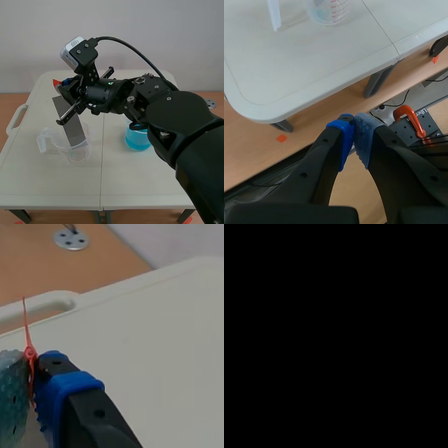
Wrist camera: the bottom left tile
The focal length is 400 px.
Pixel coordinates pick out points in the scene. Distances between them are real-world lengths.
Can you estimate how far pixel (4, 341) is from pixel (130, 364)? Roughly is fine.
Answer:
114 millimeters
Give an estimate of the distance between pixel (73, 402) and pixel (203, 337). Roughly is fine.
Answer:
319 millimeters
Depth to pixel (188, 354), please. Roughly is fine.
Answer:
379 millimeters
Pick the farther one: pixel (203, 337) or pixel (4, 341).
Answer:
Pixel (203, 337)
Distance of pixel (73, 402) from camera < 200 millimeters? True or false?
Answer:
True
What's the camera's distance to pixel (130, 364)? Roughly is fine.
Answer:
358 millimeters
